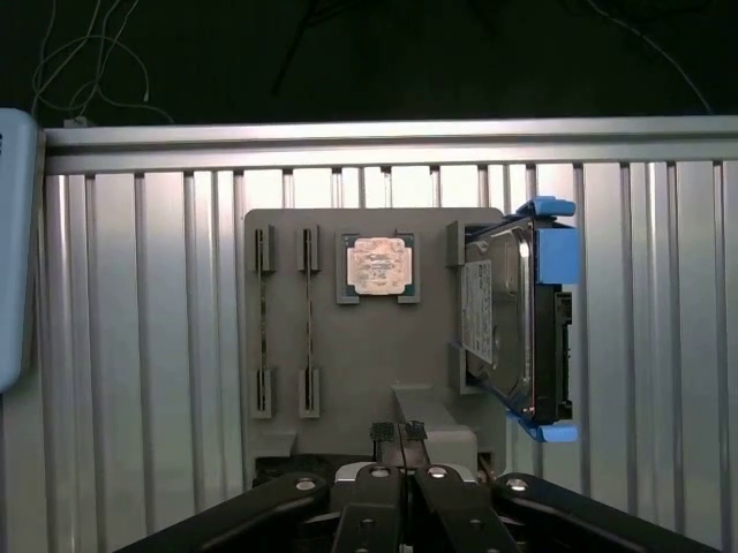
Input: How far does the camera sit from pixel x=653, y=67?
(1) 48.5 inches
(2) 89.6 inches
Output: (1)
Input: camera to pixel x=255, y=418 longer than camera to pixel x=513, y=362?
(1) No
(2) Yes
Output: (2)
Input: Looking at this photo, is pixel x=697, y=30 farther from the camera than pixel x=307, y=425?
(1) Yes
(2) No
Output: (1)
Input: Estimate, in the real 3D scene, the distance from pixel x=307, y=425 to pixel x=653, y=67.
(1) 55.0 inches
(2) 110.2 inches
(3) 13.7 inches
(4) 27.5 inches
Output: (1)
